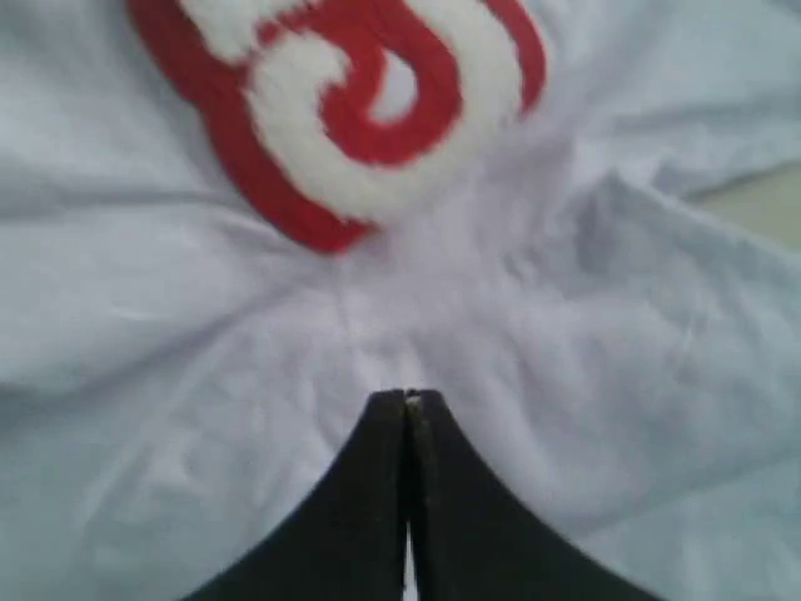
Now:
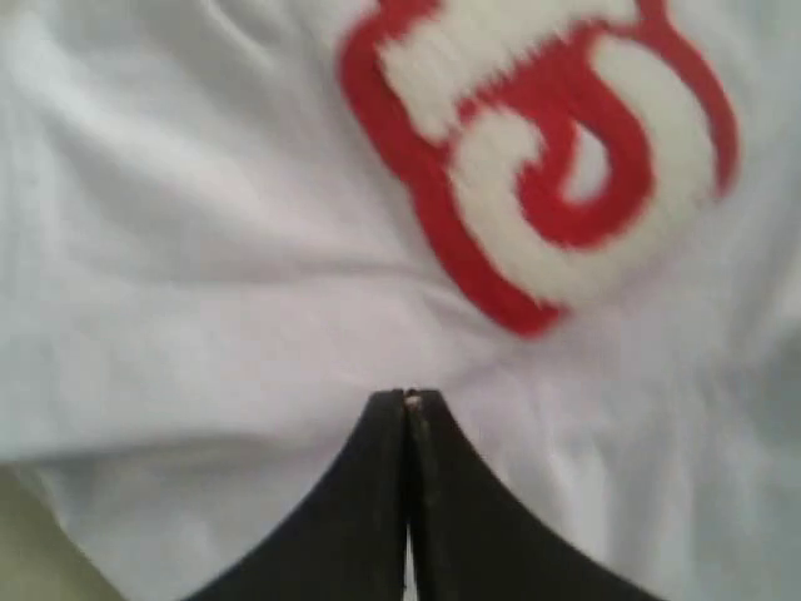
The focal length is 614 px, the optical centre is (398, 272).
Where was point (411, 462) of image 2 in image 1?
on the gripper
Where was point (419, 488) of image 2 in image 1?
on the gripper
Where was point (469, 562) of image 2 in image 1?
on the gripper
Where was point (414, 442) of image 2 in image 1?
on the gripper
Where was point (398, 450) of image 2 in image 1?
on the gripper
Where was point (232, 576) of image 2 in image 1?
on the gripper
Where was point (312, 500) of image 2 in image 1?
on the gripper
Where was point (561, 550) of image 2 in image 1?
on the gripper
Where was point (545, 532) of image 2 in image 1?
on the gripper
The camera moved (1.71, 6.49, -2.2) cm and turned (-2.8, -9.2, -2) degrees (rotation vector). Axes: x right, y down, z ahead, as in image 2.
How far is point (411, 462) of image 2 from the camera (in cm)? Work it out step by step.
In image 1: it moves with the camera, so can't triangulate
Depth ≈ 9.5 cm
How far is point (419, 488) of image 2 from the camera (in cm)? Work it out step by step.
In image 1: it moves with the camera, so can't triangulate
Depth ≈ 8.6 cm
